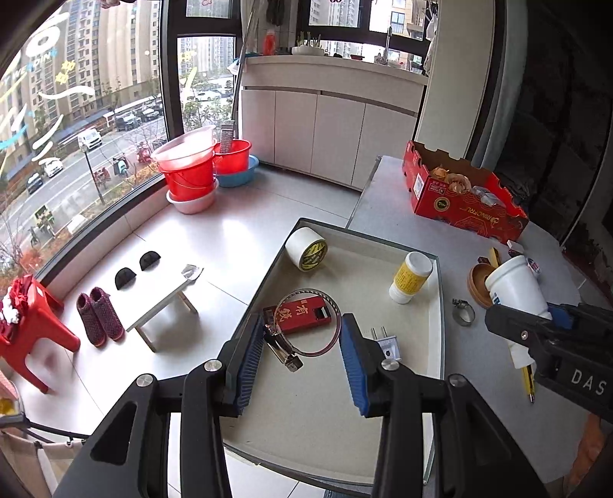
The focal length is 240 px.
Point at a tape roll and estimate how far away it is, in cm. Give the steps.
Position in the image: (305, 246)
Edges: (292, 261), (319, 235)
Size in pixels = √((319 − 292)² + (261 − 235)²) = 37 px
Physical size ≈ 4.4 cm
Distance from the camera = focal length × physical size / size in pixels = 240 × 4.4 / 37 = 28.5 cm
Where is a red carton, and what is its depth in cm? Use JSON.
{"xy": [433, 199], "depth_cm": 39.3}
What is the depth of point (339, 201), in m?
1.41
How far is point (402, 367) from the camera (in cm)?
7.4
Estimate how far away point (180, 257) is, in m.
1.03
